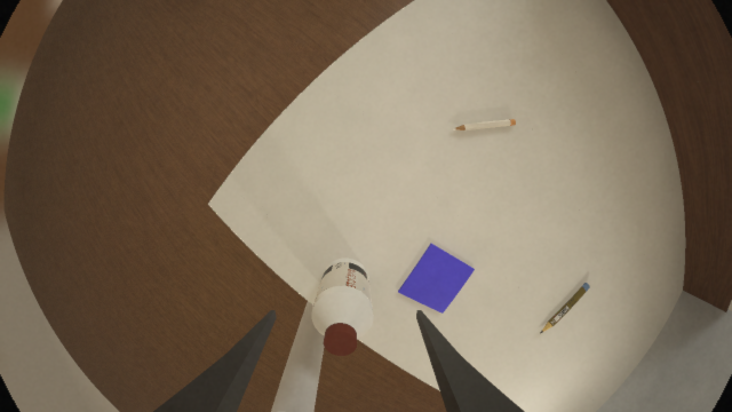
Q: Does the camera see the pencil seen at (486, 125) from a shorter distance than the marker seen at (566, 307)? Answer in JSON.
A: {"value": true}
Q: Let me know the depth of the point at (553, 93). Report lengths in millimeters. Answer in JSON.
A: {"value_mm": 300}
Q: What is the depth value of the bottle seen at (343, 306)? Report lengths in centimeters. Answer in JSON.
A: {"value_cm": 22.2}
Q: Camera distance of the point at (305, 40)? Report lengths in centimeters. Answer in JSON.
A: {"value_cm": 88.9}
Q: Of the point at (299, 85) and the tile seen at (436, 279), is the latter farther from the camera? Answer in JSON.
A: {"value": false}
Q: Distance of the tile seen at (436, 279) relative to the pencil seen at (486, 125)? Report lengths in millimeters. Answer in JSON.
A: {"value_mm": 224}
